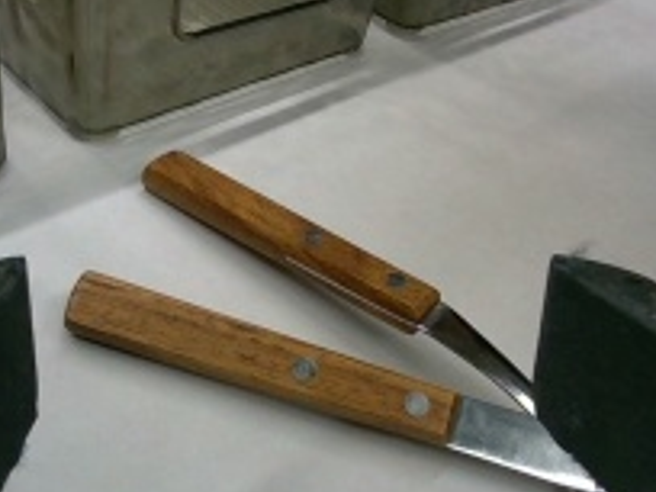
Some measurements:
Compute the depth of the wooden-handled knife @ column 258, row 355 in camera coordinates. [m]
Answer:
0.169 metres.
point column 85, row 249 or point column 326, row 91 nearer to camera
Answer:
Point column 85, row 249.
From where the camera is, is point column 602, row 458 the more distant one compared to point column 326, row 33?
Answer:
Nope.
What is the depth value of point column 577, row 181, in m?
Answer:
0.281 metres.
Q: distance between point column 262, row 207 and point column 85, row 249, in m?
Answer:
0.053 metres.
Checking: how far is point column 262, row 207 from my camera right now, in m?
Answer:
0.203 metres.
